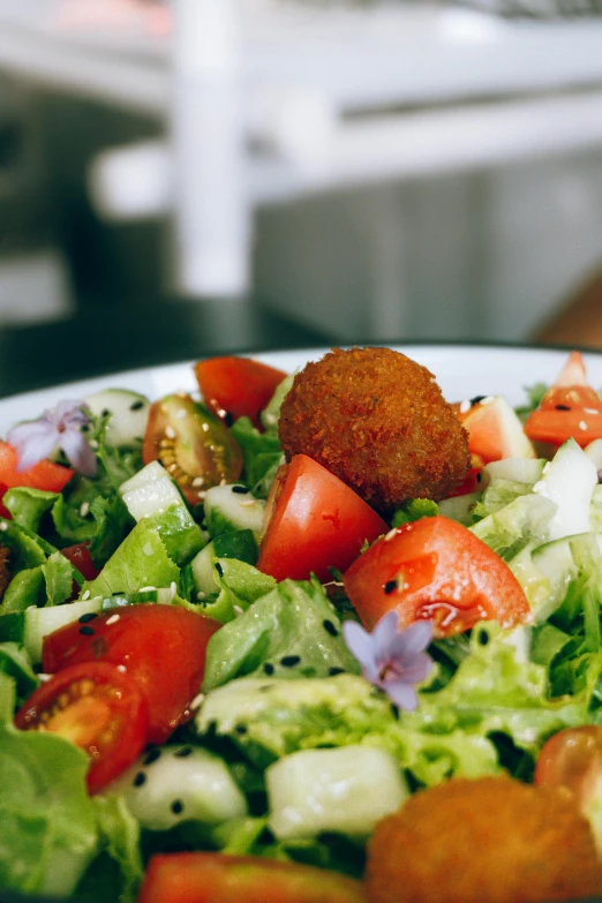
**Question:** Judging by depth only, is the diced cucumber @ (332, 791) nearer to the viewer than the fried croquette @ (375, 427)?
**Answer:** Yes

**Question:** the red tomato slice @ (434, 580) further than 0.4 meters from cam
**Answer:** No

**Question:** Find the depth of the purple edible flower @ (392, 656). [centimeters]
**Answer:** 28.3 centimeters

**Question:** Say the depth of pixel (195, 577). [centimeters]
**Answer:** 34.3 centimeters

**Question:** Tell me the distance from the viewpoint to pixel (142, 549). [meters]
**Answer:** 0.338 meters

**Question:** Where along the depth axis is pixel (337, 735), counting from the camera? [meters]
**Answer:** 0.281 meters

